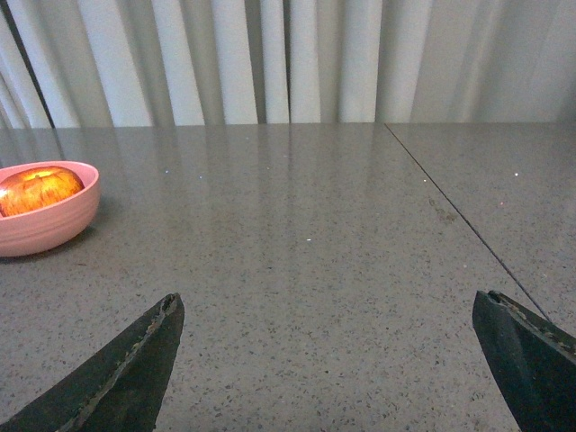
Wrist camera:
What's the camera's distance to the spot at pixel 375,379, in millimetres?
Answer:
Its depth is about 219 mm.
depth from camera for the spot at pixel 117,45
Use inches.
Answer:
Roughly 25.5 in.
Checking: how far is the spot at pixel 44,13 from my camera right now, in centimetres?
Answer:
Roughly 62.8 cm.
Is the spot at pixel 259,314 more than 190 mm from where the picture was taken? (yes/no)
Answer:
Yes.
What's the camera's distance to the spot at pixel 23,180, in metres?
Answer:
Looks like 0.335 m.
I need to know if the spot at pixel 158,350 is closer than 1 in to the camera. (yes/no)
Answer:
No.
